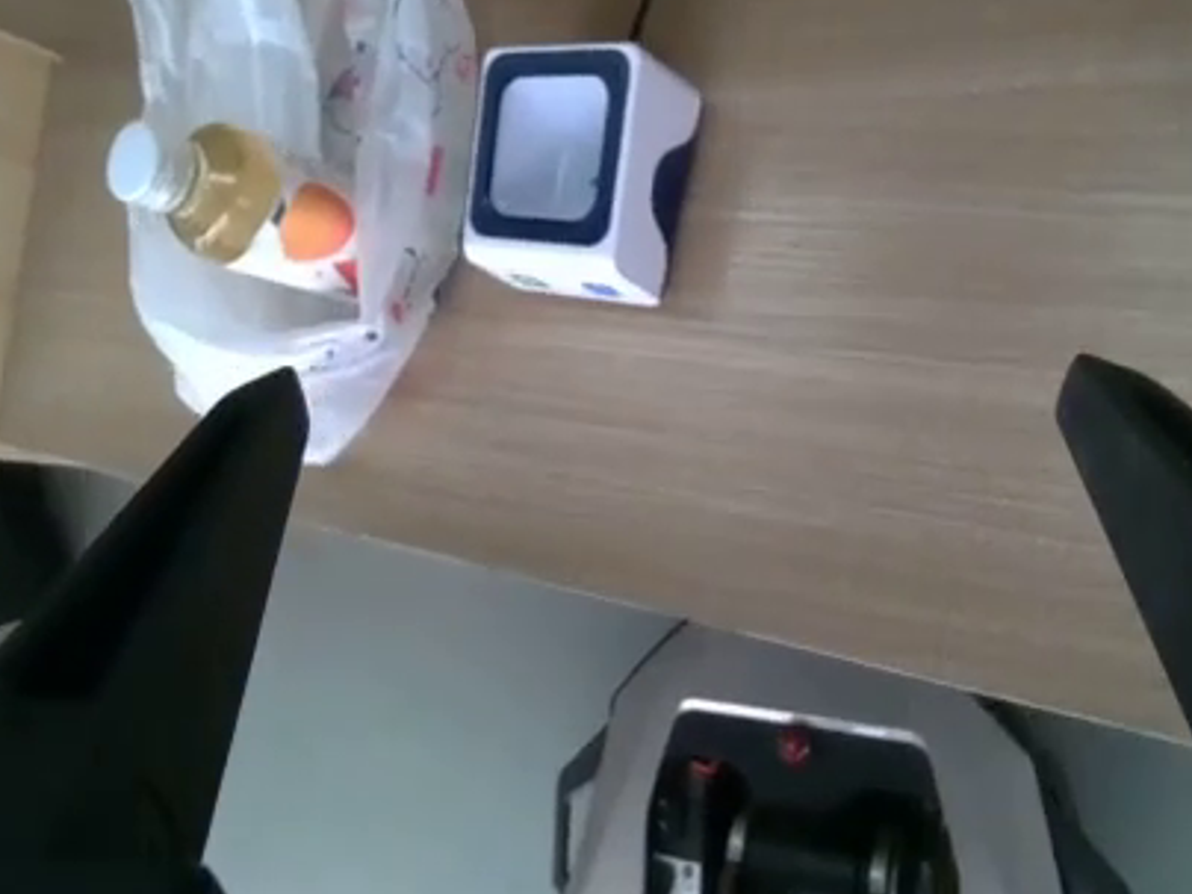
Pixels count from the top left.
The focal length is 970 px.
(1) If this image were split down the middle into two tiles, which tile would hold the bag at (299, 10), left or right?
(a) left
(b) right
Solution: (a)
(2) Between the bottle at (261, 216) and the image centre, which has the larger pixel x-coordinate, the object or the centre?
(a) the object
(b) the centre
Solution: (b)
